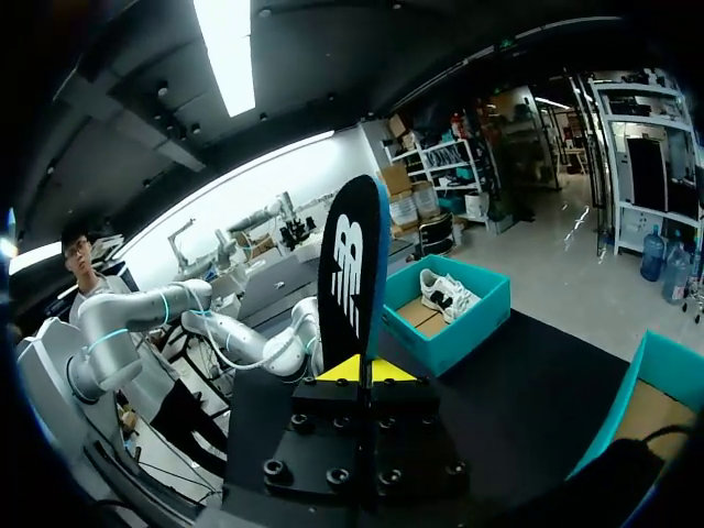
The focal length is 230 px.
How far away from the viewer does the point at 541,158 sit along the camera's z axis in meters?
3.473

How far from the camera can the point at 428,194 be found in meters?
2.871

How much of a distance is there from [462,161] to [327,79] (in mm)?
2808

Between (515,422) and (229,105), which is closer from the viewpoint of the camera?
(515,422)

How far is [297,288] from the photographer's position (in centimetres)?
151.0

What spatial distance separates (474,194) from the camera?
10.210ft

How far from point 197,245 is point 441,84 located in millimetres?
5526

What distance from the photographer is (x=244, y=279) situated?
3800mm

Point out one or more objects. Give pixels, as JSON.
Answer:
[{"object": "insole", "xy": [350, 276]}]

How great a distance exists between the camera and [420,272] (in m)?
0.784

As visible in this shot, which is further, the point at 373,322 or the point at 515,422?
the point at 515,422

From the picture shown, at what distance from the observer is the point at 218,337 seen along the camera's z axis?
1.859ft

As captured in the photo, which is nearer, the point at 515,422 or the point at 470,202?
the point at 515,422

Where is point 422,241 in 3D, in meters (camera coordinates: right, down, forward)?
(0.413, -0.219, 1.677)

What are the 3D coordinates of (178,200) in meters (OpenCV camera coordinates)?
(-3.881, -1.443, 3.413)

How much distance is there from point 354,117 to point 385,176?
280.7 centimetres

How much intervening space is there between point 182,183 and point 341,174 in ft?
11.429

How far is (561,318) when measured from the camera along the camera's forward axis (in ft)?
4.103
